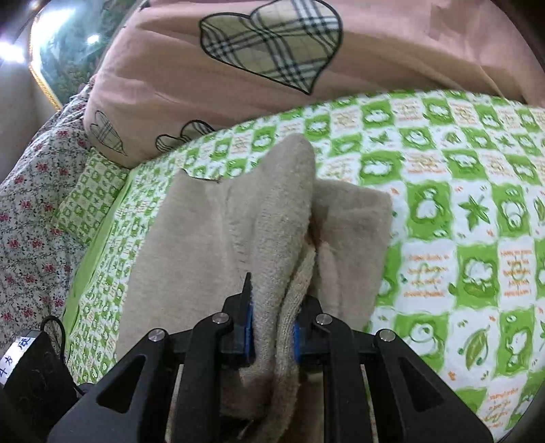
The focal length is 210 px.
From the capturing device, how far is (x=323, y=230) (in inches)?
5.57

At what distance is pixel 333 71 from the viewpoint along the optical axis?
212 mm

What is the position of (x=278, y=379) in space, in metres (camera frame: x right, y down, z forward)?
(0.004, 0.070, 0.079)

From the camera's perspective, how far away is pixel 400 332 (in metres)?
0.099

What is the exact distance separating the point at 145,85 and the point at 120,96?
0.100 metres

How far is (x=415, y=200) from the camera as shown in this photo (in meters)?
0.127

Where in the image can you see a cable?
(63, 335)

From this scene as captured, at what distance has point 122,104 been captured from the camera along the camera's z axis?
0.323 m

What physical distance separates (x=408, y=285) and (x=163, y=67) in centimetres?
43.3

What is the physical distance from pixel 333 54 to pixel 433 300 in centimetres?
28.2

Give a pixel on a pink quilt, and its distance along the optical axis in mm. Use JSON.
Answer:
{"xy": [204, 68], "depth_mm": 249}

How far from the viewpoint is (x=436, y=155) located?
0.132 m

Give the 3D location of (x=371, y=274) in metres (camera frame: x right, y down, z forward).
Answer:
(0.068, 0.031, 0.128)

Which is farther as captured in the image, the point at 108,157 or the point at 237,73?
the point at 108,157

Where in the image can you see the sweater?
(204, 239)

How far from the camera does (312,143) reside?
0.234 meters

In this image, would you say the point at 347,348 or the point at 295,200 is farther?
the point at 295,200

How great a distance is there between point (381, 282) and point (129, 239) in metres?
0.449

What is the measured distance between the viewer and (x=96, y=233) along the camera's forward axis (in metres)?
0.559

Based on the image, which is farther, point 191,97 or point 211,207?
point 191,97

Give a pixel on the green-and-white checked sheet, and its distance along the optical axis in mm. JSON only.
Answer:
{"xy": [443, 204], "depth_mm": 113}
